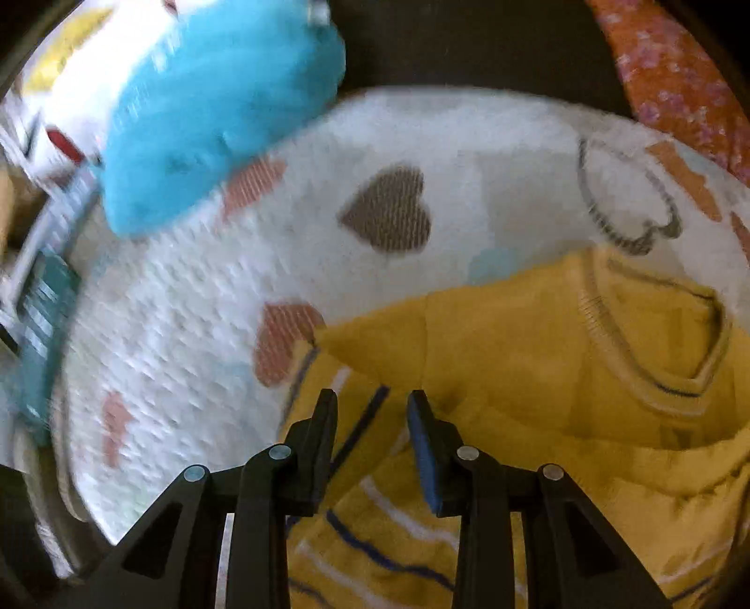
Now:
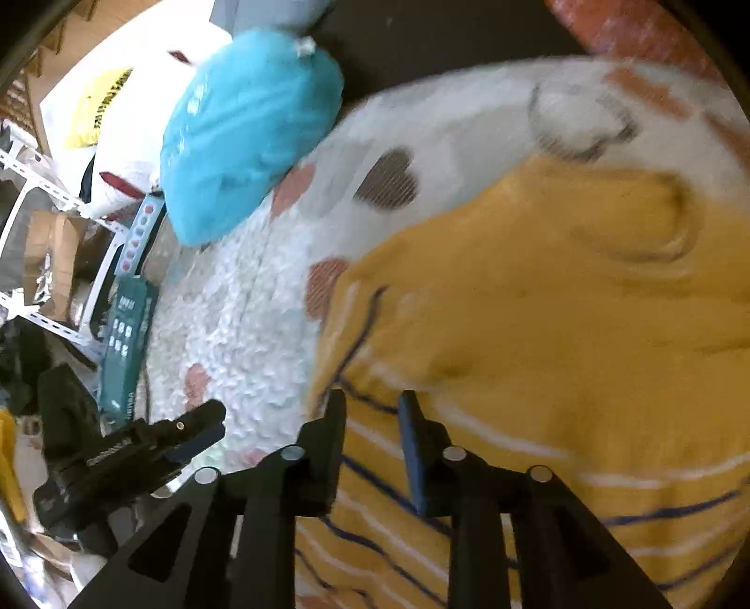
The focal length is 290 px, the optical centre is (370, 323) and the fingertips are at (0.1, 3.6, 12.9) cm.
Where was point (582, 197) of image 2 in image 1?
[635, 303]
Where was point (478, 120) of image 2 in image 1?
[515, 160]
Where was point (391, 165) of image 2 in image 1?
[393, 188]
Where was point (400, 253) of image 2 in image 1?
[401, 325]
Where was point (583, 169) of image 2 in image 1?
[638, 268]
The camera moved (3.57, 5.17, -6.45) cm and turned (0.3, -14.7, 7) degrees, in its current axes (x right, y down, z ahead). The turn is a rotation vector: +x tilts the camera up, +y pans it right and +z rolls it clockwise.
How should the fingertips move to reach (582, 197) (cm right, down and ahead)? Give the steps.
Same point in image 1: (635, 303)
Lens distortion: too large to triangulate
Depth by eye: about 13.4 cm
Right of the camera: about 13.5 cm
Down from the camera: about -8.0 cm
From the fingertips = (right, down, depth) - fingertips = (13.5, -8.0, 13.4) - (0.1, 3.6, 12.9) = (13.4, -11.6, 0.5) cm
Between the fingers? no
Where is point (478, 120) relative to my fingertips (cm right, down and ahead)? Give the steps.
Same point in image 1: (515, 160)
Lens distortion: noticeable, but triangulation still works here
Without the rotation = (515, 160) rotated by (-0.3, 14.7, -7) degrees = (597, 109)
Parallax in x = 597 - 478 = 119 px
Pixels from centre = 597 - 370 = 227 px
Depth = (focal length * move right - pixels from centre * move ahead) / parallax = (290 * 3.57 - 227 * (-6.45)) / 119 = (1035.3 - (-1464.15)) / 119 = 2499.45 / 119 = 21.0 cm
Right of the camera: about 10.2 cm
Down from the camera: about -19.2 cm
From the fingertips = (right, down, depth) - fingertips = (10.2, -19.2, 21.0) - (0.1, 3.6, 12.9) = (10.1, -22.8, 8.1) cm
Between the fingers? no
